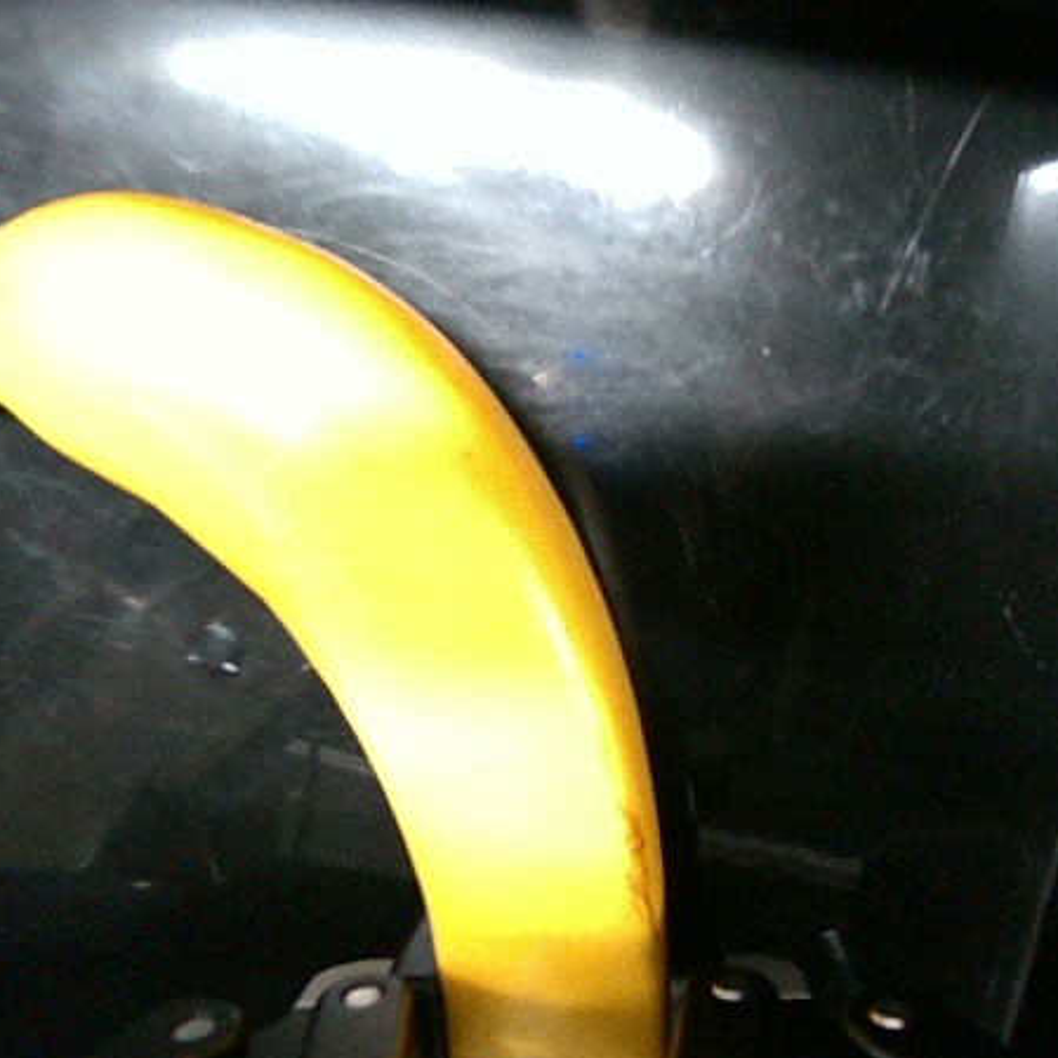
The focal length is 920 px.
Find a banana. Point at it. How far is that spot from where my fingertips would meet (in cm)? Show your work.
Where the fingertips would meet: pixel (572, 921), depth ≈ 16.4 cm
Banana: pixel (413, 613), depth ≈ 10.5 cm
Forward = object depth - fingertip depth = 10.5 - 16.4 = -5.9 cm
Right of the fingertips ≈ -1.4 cm
Down from the fingertips ≈ -5.8 cm
Total distance = √(forward² + right² + down²) = √((-5.9)² + (-1.4)² + (-5.8)²) = 8.4 cm
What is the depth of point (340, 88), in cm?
12.5
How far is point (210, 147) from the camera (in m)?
0.127
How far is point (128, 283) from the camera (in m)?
0.099
